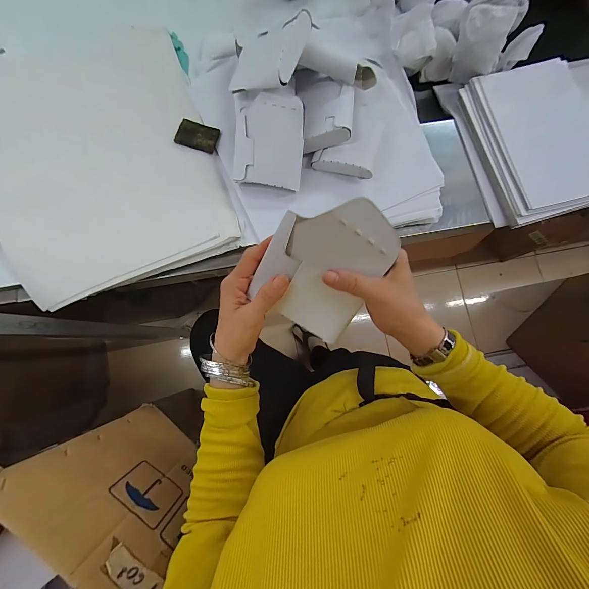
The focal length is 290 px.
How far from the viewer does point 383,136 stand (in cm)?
51.3

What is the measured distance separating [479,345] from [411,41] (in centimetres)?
118.1

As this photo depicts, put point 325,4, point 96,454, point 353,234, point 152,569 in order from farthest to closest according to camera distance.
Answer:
point 325,4
point 96,454
point 152,569
point 353,234

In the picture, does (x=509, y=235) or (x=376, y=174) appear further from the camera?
(x=509, y=235)

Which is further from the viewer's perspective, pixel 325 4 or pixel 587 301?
pixel 587 301

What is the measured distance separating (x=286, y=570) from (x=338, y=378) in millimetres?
266

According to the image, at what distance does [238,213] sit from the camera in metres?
0.516

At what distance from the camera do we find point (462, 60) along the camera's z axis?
1.887 feet

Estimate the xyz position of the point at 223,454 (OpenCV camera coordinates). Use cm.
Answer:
(-7.8, 17.4, 31.3)

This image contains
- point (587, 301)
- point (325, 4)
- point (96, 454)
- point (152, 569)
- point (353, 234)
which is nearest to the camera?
point (353, 234)

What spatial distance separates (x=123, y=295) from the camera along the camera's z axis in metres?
1.142

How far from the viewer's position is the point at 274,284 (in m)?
0.282

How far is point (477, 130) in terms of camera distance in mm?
560

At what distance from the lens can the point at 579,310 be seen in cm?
108.4

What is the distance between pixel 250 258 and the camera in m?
0.302

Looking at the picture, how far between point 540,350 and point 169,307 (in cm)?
164.2

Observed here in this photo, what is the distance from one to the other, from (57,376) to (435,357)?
4.161ft

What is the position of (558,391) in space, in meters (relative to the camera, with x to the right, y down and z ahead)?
(1.152, 0.421, 1.253)

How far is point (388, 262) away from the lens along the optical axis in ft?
0.896

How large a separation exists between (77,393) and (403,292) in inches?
55.36

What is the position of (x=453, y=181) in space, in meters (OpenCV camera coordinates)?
(0.330, -0.236, 0.598)

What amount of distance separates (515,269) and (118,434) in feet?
5.334

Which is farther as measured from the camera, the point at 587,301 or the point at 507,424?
the point at 587,301
